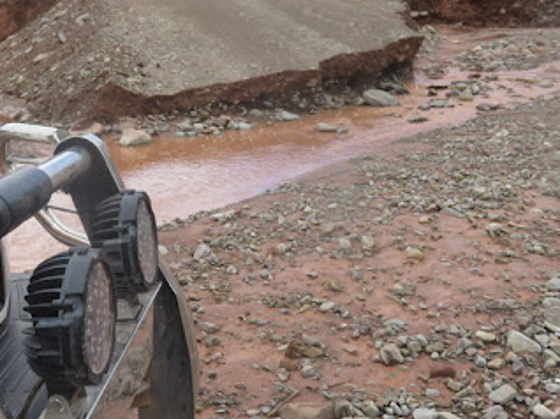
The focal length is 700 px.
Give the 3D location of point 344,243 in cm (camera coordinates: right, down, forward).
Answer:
(42, 22, 460)

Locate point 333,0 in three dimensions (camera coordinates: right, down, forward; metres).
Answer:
(0.99, -3.87, 12.72)

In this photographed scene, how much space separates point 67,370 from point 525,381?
2286 millimetres

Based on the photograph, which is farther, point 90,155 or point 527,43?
point 527,43

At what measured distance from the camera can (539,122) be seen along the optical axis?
281 inches

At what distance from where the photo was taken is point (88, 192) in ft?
6.57

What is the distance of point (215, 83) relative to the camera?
8.92 m

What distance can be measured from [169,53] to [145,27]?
1.07m

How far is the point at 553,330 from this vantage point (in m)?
3.40

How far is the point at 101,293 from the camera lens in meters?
1.42

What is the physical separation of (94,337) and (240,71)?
8.03 meters

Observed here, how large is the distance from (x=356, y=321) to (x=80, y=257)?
2.50 metres

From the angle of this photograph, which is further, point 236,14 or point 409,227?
point 236,14

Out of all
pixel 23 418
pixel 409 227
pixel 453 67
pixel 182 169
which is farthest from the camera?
pixel 453 67

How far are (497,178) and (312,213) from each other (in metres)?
1.57

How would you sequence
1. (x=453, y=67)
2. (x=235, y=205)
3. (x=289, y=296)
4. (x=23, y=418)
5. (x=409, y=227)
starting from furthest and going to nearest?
(x=453, y=67) > (x=235, y=205) > (x=409, y=227) > (x=289, y=296) > (x=23, y=418)

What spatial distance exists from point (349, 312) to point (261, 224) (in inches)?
58.5

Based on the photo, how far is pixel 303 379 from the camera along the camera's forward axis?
3.24 m

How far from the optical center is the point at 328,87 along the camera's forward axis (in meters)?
9.54

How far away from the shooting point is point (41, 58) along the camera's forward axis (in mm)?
10668

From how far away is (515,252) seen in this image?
14.1 ft

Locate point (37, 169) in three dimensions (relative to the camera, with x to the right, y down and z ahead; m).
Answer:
(-0.53, -0.09, 1.60)

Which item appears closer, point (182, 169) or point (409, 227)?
point (409, 227)
